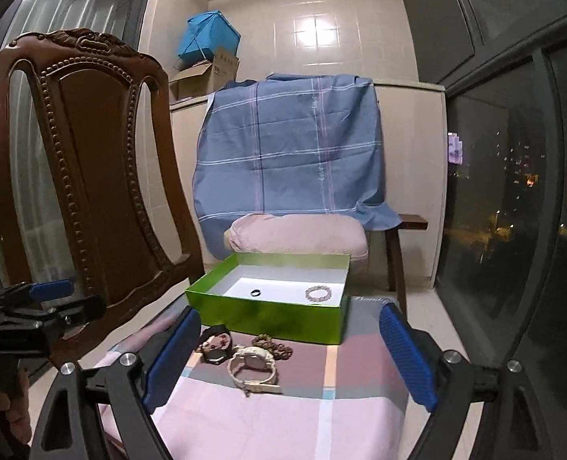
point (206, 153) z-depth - 119.7 centimetres
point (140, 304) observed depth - 35.7 centimetres
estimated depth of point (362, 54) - 127.4 centimetres
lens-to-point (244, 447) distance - 18.4 centimetres
